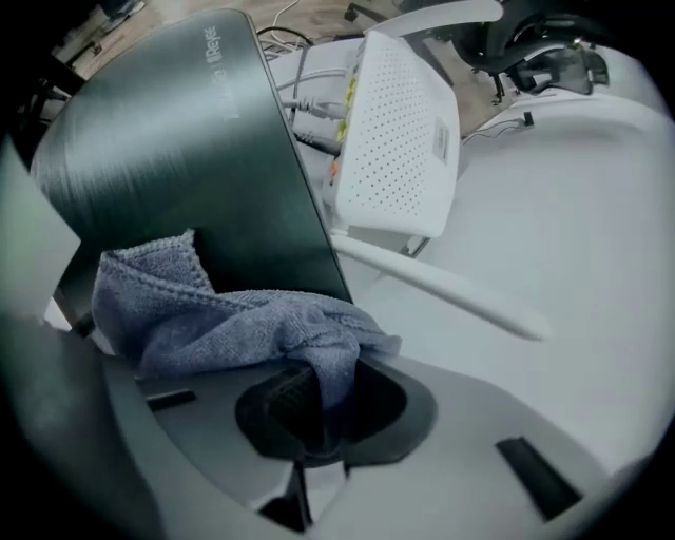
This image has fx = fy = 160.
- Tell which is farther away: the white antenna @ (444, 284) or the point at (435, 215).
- My answer is the point at (435, 215).
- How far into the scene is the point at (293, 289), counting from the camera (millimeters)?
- 94mm, roughly.
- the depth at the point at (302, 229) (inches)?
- I'd estimate 2.7in.
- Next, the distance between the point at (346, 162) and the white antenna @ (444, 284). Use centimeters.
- My estimate is 8.1cm.
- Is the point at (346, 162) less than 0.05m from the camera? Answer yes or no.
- no
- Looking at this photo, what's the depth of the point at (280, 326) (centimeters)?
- Estimated at 8.1cm.
